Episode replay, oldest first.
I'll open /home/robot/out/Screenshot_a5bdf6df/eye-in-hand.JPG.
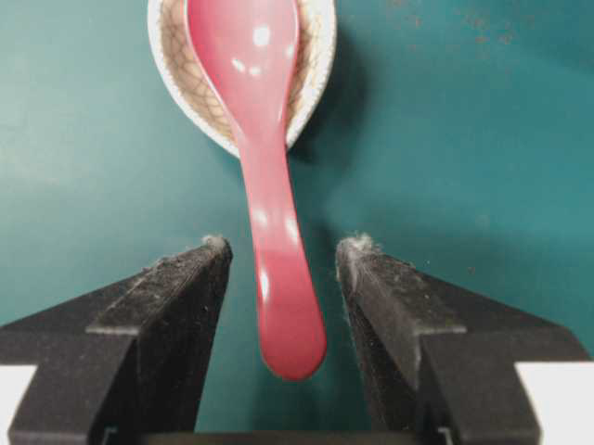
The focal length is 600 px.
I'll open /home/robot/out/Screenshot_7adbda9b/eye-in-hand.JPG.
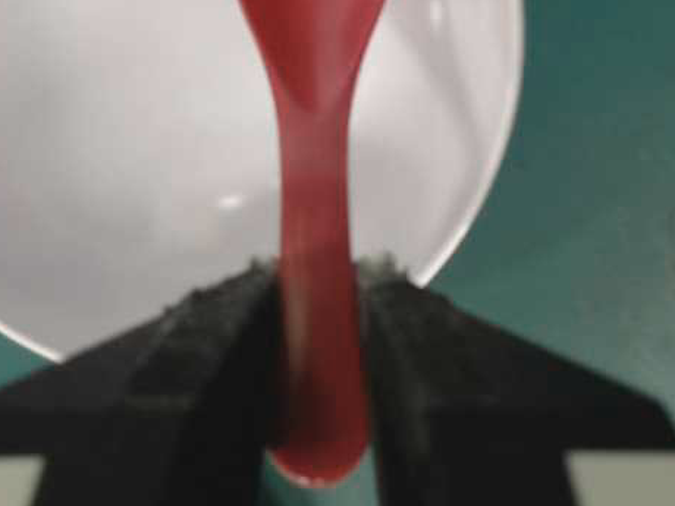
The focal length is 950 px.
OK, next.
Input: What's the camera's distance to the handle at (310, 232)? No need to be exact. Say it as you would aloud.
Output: Six inches
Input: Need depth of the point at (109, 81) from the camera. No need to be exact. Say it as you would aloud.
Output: Eleven inches
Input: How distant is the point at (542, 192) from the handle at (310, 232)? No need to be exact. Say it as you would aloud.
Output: Five inches
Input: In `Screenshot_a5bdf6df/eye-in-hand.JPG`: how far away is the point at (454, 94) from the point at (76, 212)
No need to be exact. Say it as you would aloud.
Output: Six inches
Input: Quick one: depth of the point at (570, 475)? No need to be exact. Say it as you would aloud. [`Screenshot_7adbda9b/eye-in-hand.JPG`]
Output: Three inches
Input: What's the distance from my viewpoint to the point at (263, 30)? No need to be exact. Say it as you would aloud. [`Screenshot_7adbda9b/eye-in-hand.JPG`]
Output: Seven inches
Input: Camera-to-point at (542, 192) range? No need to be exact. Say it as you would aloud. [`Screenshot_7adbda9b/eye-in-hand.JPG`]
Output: Eleven inches
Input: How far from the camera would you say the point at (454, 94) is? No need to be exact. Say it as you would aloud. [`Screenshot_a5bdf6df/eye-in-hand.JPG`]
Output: Nine inches
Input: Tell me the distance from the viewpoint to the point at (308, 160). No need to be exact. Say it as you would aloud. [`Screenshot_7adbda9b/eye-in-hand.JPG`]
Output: Seven inches
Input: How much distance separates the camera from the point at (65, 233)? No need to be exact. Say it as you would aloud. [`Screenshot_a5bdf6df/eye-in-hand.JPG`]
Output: Eight inches
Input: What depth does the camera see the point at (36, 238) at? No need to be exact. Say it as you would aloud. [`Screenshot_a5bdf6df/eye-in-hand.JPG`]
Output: Eight inches
